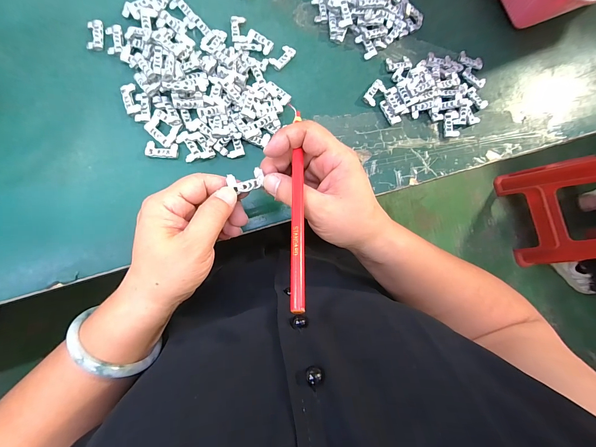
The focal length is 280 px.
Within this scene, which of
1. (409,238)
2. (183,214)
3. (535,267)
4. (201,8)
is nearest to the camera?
(183,214)

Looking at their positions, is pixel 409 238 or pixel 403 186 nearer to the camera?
pixel 409 238

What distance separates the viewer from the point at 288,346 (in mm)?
177

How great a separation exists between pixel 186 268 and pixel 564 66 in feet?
1.687

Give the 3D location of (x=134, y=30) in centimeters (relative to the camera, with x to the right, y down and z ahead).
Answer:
(-16.7, -19.8, 28.5)

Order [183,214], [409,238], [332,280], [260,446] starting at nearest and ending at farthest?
[260,446] → [183,214] → [409,238] → [332,280]

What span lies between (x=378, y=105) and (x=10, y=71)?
1.251ft

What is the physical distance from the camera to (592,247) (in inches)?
36.38

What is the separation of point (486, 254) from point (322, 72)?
1.144 metres

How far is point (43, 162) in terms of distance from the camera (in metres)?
0.271

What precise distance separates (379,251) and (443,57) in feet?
0.900

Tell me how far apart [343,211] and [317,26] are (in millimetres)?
253

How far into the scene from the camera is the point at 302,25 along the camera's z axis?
1.067ft

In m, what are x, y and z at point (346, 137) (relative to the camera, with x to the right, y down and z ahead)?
(0.055, -0.098, 0.318)

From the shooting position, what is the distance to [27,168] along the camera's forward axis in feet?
0.879

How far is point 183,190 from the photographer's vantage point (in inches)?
8.06

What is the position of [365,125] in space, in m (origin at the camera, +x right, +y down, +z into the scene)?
(0.078, -0.114, 0.323)

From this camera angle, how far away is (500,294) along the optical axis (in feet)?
0.892

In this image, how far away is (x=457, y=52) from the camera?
0.346m

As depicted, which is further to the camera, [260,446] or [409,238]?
[409,238]

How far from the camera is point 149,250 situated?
19.0 centimetres

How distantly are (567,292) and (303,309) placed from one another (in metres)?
1.566

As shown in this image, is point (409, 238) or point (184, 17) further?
point (184, 17)
